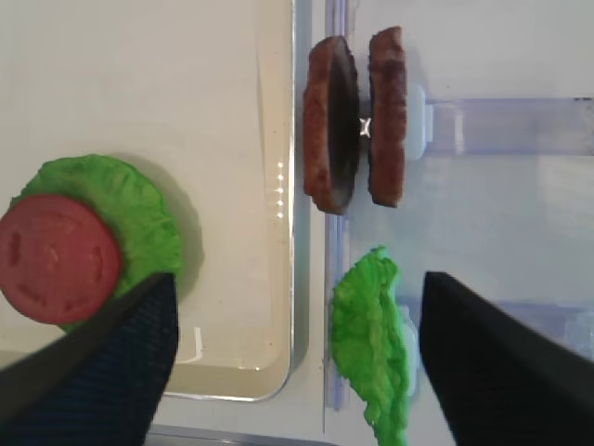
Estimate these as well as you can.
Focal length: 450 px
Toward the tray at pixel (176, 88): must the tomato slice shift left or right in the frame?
right
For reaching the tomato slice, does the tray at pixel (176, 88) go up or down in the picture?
down
